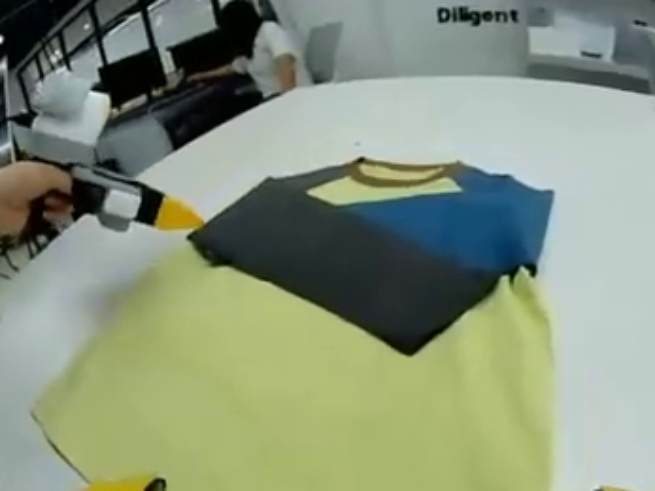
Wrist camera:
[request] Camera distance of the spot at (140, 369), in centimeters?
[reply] Depth: 26.3 centimeters.
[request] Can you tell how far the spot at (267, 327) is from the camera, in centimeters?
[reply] 27.1 centimeters.
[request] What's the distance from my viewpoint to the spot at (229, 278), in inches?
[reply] Roughly 13.2 inches from the viewpoint.
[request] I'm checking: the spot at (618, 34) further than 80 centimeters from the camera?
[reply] Yes
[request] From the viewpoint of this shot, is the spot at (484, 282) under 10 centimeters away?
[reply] No
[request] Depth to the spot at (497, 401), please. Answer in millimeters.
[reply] 181 millimeters.
